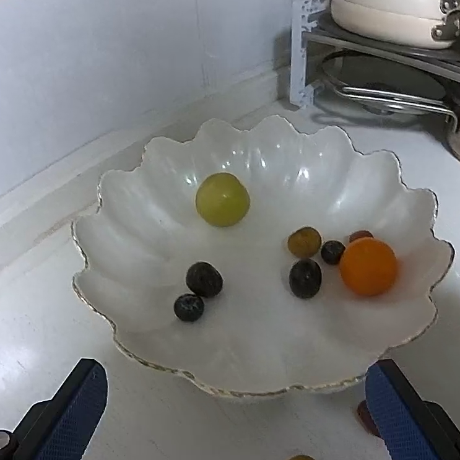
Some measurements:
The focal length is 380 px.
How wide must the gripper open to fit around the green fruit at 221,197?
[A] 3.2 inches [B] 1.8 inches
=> B
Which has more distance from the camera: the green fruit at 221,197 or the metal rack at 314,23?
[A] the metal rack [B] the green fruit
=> A
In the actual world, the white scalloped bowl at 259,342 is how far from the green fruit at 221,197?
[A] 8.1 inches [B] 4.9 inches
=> B
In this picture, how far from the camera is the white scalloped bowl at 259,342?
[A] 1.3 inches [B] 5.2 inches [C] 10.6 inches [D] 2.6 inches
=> C
